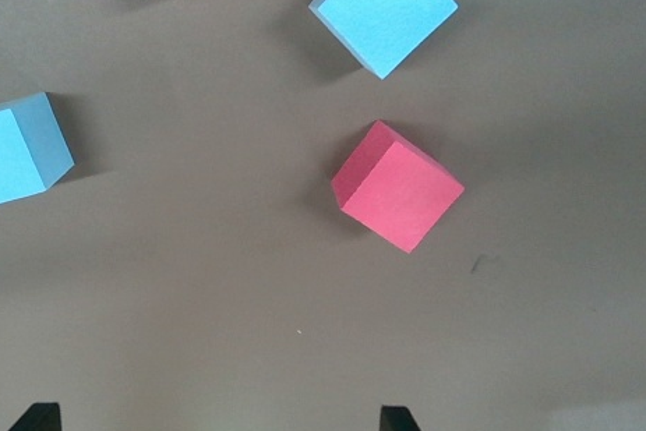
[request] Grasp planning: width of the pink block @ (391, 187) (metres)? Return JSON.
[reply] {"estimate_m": 0.080}
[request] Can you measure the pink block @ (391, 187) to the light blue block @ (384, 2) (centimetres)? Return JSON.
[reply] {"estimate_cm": 11.7}
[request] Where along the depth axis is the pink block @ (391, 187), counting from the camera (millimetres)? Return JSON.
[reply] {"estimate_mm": 364}
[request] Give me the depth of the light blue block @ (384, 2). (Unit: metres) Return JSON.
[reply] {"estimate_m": 0.315}
